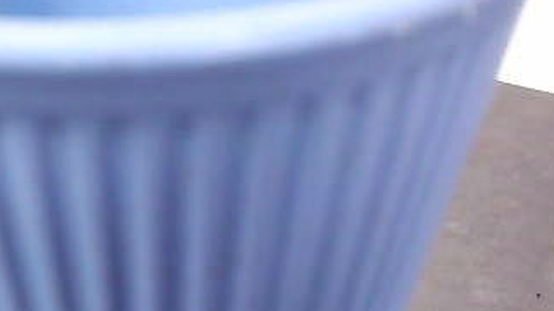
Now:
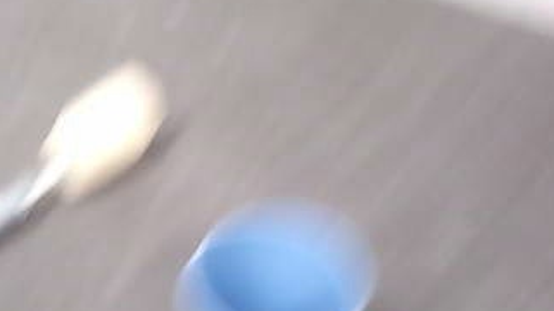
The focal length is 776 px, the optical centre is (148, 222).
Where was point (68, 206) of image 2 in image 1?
out of view
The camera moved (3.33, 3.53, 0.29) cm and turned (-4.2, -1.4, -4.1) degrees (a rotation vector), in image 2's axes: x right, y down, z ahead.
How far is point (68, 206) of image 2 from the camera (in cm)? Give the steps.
Match in image 1: out of view, so can't triangulate
Depth ≈ 56.8 cm
